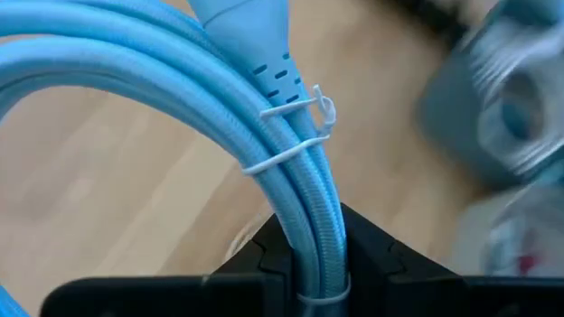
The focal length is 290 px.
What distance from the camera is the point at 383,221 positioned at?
32.5cm

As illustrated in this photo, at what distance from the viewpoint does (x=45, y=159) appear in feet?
0.865

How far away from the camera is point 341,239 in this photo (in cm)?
7.4

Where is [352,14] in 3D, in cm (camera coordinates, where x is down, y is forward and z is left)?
(-20.1, 40.9, -9.9)

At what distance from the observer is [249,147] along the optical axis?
66 mm

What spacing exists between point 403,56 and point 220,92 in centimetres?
41.3

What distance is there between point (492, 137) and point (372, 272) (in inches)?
12.52

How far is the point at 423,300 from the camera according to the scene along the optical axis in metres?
0.044

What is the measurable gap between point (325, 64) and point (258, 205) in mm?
199

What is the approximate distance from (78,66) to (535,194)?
0.386 meters

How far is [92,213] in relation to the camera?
0.260 meters

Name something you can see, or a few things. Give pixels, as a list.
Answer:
- thin white tie [287,153]
- light blue cable [300,204]

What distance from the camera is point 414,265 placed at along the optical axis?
2.42 inches

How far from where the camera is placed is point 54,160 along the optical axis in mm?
265

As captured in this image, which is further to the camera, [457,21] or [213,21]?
[457,21]

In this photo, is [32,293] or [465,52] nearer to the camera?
[32,293]

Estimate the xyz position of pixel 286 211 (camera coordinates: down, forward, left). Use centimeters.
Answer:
(1.3, 7.0, -0.1)

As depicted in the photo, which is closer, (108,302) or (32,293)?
(108,302)
